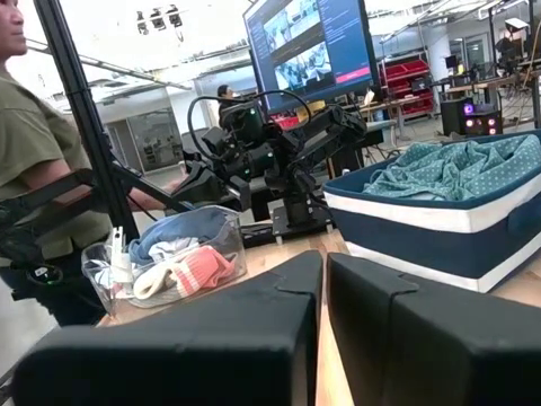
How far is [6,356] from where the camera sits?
2.476 m

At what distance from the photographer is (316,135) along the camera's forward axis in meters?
0.796

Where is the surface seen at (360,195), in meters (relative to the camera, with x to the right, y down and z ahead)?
(0.122, -0.010, 0.491)

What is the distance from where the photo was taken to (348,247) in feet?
1.953

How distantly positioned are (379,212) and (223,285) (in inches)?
12.00

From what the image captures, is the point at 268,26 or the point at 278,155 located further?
the point at 268,26

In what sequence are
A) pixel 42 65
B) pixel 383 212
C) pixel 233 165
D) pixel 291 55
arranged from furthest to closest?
pixel 42 65 > pixel 291 55 > pixel 233 165 > pixel 383 212

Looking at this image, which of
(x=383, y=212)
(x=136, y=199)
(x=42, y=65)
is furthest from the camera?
(x=42, y=65)

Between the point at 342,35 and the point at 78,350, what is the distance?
3.691 feet

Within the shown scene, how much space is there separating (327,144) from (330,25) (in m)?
0.475

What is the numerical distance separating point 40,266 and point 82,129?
334 mm

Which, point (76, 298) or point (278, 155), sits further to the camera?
point (76, 298)

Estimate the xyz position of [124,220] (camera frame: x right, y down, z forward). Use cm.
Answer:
(-30.3, 3.7, 77.8)

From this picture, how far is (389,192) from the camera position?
49.7 cm

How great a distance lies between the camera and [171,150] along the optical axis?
4924mm

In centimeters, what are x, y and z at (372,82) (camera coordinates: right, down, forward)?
(28.0, -32.9, 99.0)

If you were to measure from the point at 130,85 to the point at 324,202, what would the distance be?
15.221 ft

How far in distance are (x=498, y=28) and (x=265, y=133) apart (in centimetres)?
490.2

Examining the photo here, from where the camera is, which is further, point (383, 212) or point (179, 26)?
point (179, 26)

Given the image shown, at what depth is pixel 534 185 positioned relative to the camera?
383 millimetres

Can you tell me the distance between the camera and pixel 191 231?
2.176 ft

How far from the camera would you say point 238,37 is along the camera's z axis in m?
4.761

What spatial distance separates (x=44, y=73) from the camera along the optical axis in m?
4.165
